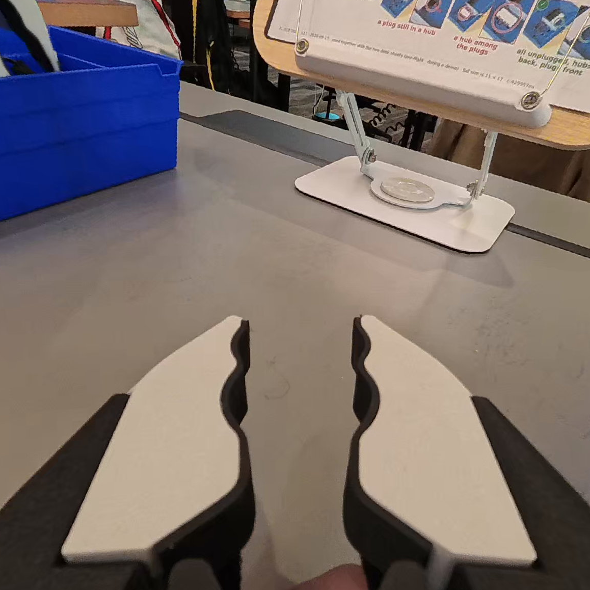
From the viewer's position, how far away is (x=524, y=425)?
0.23 m

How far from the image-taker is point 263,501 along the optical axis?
17.8 centimetres

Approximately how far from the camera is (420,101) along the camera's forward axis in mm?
356

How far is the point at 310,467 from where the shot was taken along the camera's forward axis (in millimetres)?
194

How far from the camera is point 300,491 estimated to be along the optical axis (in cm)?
18.3

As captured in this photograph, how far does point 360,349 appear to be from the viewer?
12.0 cm

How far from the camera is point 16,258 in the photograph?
0.32m

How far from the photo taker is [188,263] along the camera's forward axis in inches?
13.28

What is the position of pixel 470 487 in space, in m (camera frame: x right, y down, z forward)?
(0.031, 0.034, 0.067)

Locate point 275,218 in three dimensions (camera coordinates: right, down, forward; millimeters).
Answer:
(-19, -70, 418)

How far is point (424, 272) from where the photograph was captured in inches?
14.33

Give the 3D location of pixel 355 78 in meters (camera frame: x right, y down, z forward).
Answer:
(0.051, -0.177, 0.373)
